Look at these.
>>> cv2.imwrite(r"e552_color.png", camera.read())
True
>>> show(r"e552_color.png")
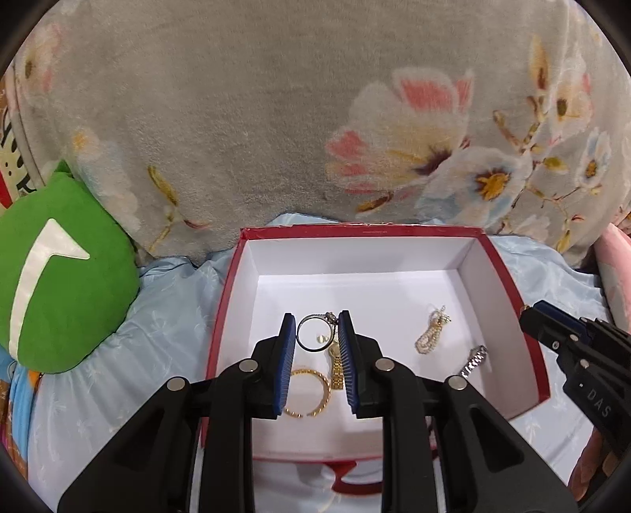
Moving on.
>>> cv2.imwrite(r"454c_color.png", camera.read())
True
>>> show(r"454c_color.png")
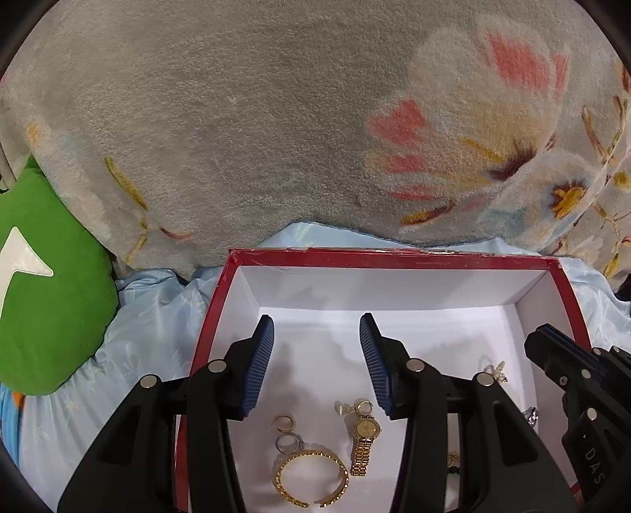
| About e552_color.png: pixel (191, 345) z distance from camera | 26.3 cm. |
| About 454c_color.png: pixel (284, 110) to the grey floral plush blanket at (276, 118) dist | 0.9 cm. |
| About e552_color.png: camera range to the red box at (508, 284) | 22.5 cm. |
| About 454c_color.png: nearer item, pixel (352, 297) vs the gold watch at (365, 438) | The gold watch at (365, 438). |
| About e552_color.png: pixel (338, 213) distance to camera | 34.6 cm. |
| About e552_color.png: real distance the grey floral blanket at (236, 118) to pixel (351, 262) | 23.2 cm. |
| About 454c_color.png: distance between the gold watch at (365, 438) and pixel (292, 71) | 27.0 cm. |
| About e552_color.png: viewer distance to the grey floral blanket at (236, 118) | 22.1 cm. |
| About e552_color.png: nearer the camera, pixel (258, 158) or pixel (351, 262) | Pixel (258, 158). |
